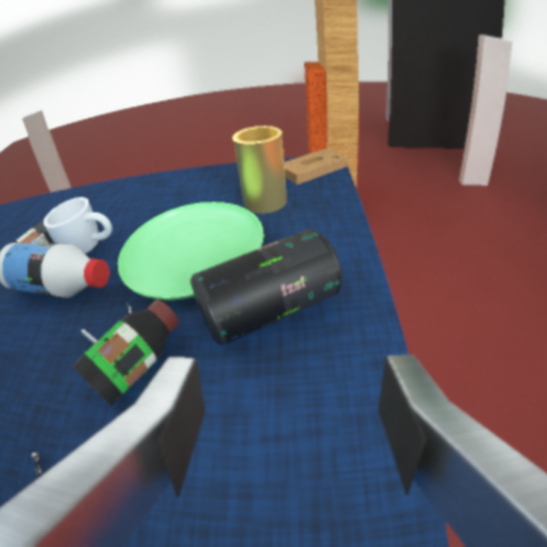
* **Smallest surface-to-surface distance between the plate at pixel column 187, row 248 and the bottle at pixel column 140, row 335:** 1.9 centimetres
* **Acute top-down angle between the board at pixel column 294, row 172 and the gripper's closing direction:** 34°
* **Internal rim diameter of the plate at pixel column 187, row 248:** 17.2 centimetres
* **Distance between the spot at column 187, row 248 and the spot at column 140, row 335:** 16.5 centimetres
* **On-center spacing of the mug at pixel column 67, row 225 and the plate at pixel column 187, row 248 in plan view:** 18.6 centimetres
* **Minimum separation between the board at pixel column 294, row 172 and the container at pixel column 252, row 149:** 3.4 centimetres
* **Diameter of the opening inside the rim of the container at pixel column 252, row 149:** 5.2 centimetres
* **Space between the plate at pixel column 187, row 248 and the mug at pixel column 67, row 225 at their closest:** 3.1 centimetres
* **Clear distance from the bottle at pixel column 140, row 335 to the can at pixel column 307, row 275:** 2.2 centimetres
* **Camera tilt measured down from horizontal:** 42°
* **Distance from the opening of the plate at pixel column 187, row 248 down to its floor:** 1.4 centimetres
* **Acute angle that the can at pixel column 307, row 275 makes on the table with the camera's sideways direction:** 26°
